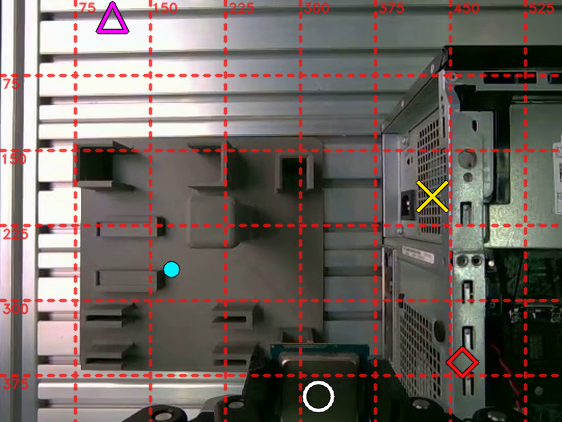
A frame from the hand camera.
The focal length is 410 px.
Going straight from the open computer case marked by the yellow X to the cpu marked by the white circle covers 0.167 meters.
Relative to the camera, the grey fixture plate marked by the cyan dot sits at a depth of 0.371 meters.
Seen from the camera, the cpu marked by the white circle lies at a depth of 0.148 meters.
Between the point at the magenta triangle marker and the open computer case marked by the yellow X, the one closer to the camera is the open computer case marked by the yellow X.
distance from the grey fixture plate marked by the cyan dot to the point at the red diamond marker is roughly 0.257 meters
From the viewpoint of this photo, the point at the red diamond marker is 0.193 meters away.
